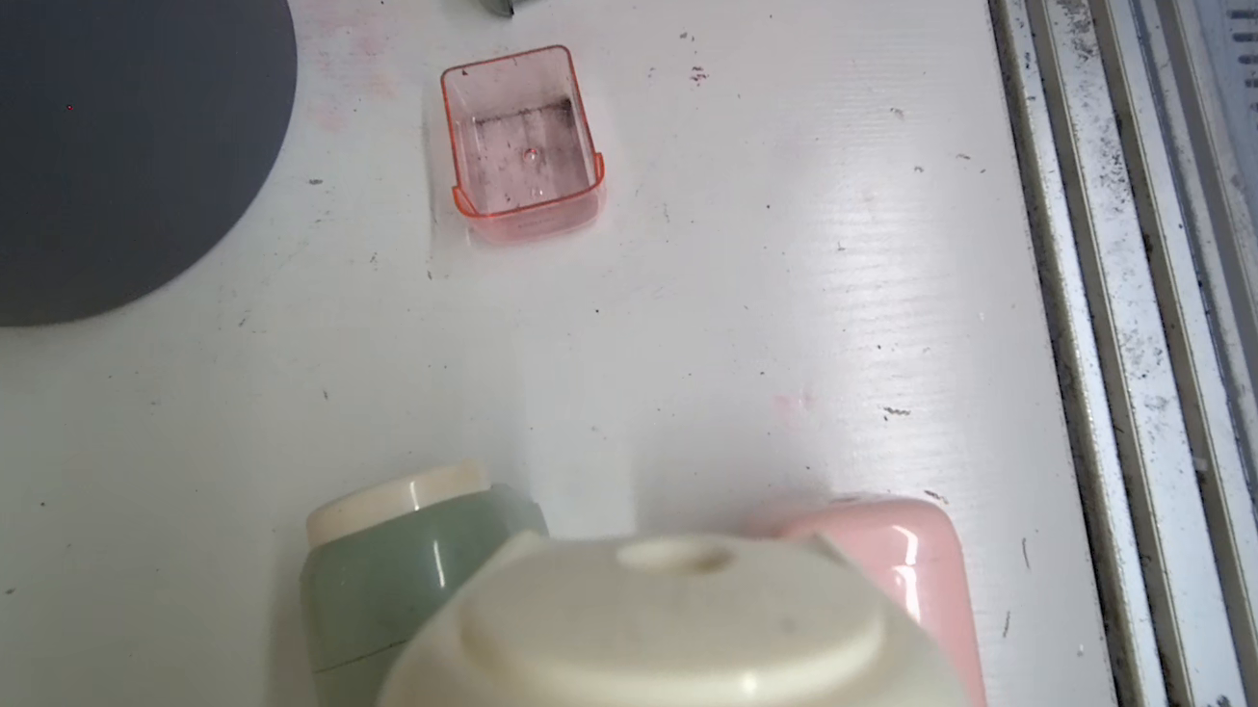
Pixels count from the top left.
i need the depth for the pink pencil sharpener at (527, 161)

I'd estimate 26.8 cm.

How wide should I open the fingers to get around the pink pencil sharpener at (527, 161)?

Around 5.7 cm across.

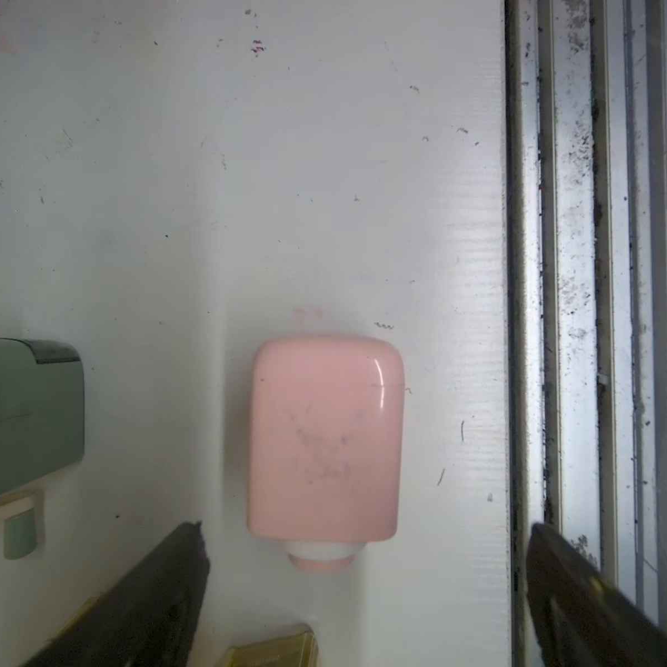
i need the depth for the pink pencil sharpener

I'd estimate 12.5 cm.

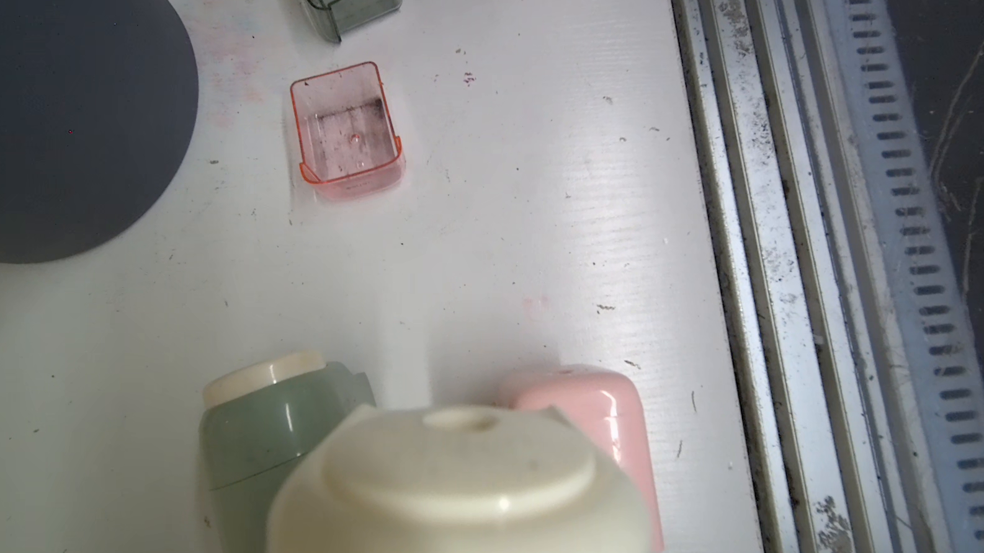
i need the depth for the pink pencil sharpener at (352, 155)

I'd estimate 25.4 cm.

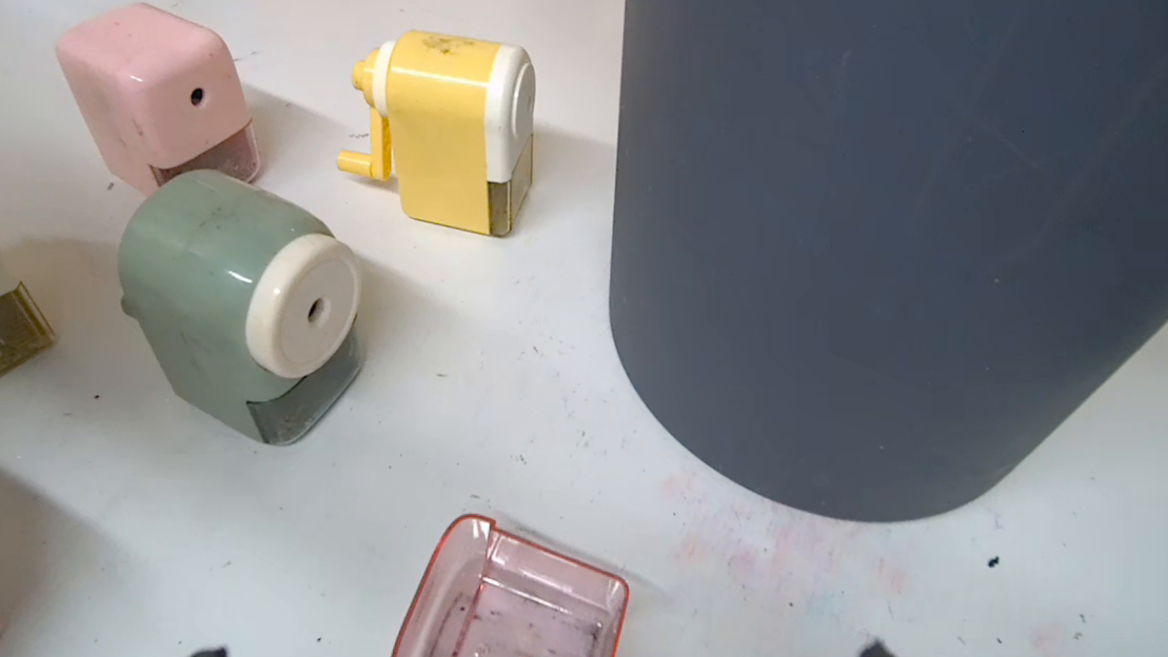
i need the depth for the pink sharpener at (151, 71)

I'd estimate 32.3 cm.

